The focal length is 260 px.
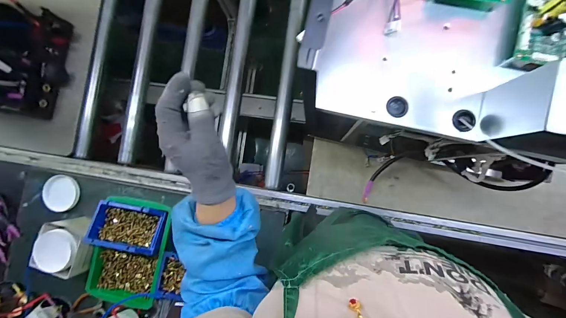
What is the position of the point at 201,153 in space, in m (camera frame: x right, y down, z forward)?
(-0.088, -0.005, 0.286)

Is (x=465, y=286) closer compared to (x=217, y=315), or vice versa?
(x=465, y=286)

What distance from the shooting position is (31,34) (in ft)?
2.511

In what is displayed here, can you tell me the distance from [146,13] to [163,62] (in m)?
0.731

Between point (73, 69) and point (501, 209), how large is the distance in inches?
49.41

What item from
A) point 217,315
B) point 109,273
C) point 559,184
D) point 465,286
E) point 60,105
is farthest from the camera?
point 60,105

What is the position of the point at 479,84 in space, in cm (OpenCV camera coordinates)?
(28.9, -11.0, 38.7)

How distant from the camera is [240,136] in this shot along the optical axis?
53.65 inches

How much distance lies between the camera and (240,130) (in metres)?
1.371

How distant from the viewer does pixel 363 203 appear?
26.28 inches

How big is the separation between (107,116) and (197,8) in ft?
2.168

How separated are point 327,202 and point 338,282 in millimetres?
445

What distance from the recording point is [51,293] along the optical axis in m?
0.714

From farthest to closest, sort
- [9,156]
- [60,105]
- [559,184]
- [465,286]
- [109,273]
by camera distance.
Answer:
[9,156], [60,105], [109,273], [559,184], [465,286]

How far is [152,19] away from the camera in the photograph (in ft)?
2.669

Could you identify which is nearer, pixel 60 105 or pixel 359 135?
pixel 359 135

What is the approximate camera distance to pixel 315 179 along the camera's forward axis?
69.4 cm

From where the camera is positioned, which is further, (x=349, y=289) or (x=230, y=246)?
(x=230, y=246)

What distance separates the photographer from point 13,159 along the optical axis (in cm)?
94.1

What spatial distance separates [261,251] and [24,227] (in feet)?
2.160

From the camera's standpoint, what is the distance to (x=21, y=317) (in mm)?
670

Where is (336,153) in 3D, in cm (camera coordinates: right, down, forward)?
(13.8, -1.3, 68.2)

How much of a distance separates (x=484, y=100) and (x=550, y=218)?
0.450 metres
